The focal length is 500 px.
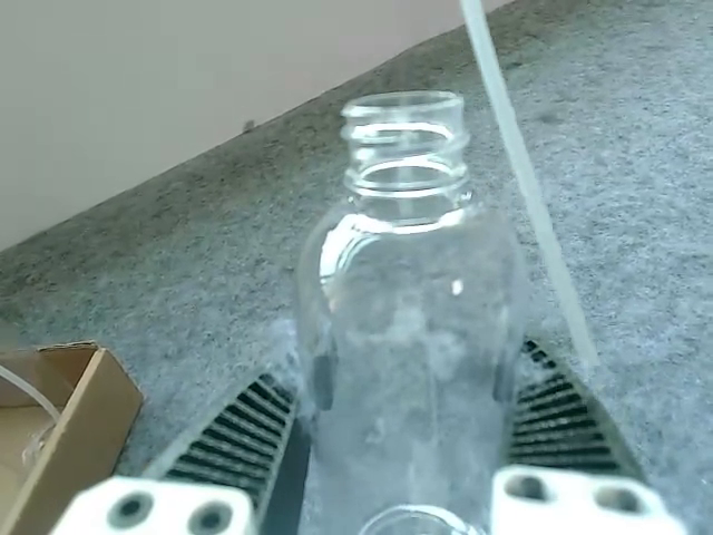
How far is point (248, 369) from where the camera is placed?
26.2 centimetres

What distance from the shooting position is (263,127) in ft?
1.542

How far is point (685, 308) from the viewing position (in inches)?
9.31

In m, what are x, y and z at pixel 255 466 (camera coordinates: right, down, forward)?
(-0.018, 0.036, 0.090)

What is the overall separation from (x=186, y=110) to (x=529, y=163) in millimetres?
290

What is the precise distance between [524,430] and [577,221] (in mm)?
232

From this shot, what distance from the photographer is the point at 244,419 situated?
101mm

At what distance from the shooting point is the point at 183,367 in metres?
0.272

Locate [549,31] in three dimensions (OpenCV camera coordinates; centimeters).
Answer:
(19.4, -23.5, 50.7)

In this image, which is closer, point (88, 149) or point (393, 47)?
point (88, 149)

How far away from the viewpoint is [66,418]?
0.206 meters

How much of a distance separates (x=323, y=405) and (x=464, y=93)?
39.2cm

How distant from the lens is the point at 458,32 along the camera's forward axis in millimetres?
550

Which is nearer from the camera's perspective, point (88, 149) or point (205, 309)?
point (205, 309)

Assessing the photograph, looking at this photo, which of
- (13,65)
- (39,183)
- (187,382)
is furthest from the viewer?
(39,183)

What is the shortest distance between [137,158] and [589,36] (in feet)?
1.421

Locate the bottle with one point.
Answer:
(407, 323)

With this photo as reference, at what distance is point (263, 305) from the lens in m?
0.296
